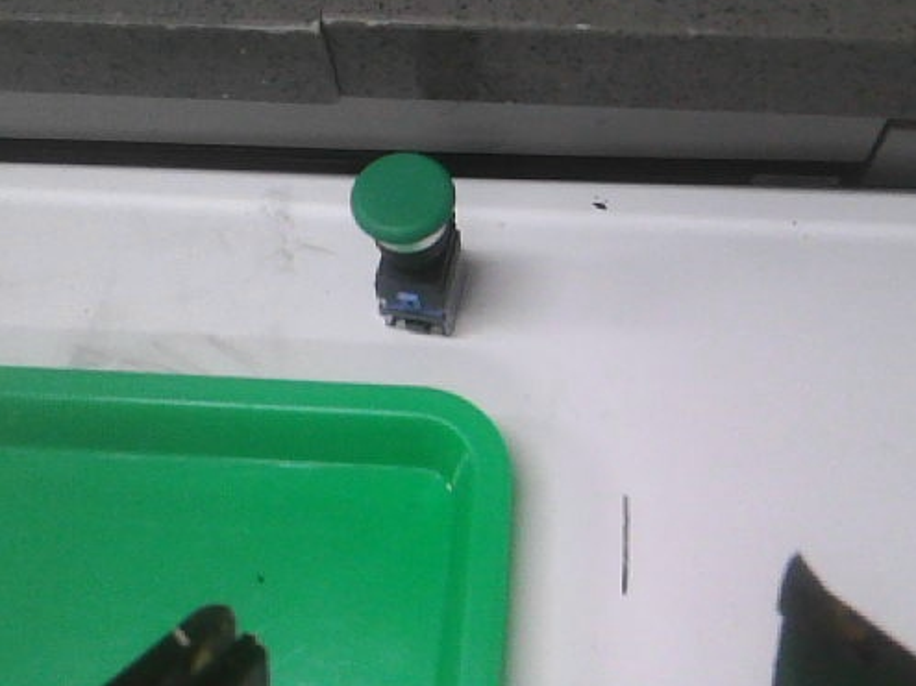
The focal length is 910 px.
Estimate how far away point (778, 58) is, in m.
0.339
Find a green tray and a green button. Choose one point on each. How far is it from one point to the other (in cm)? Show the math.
Green tray: pixel (87, 507), depth ≈ 36.2 cm
Green button: pixel (404, 196), depth ≈ 33.1 cm
Offset across the image ≈ 17.2 cm
Depth offset = 36.2 - 33.1 = 3.1 cm
Straight-line distance = sqrt(offset across the image^2 + depth offset^2) = sqrt(17.2^2 + 3.1^2) = 17.5 cm
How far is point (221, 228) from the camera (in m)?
0.416
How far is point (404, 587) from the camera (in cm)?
34.7
